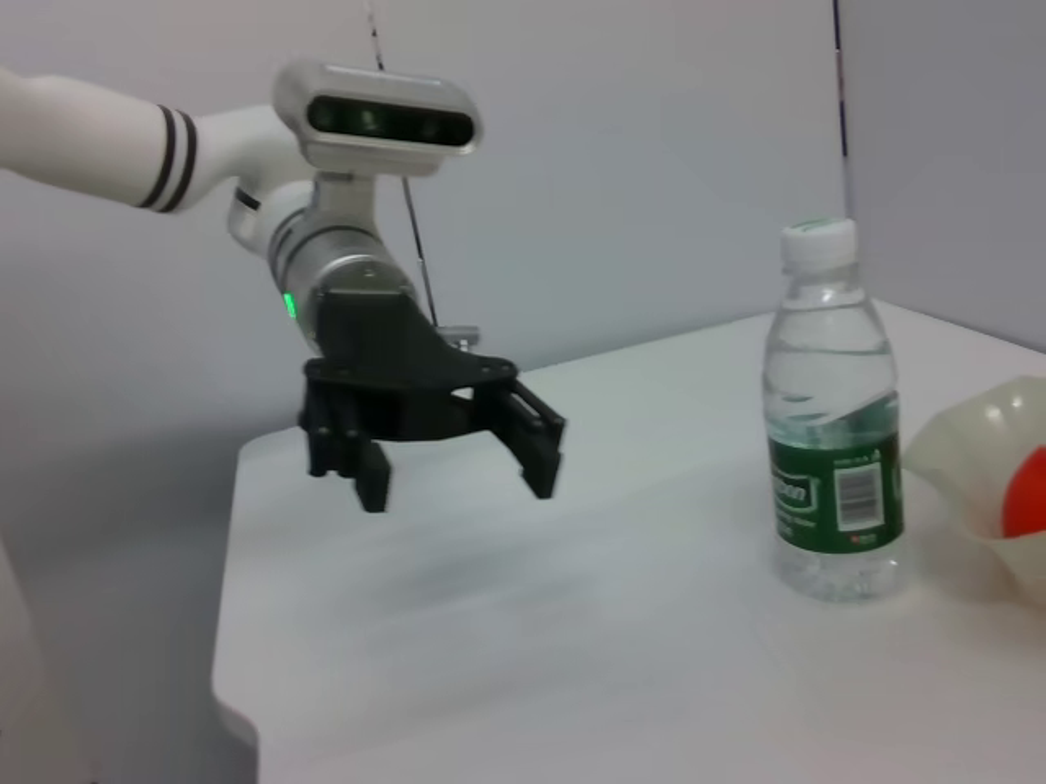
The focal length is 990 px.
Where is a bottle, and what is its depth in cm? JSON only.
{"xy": [829, 368], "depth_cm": 43.9}
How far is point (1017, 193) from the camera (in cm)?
72.0
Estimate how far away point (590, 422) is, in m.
0.76
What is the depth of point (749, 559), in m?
0.52
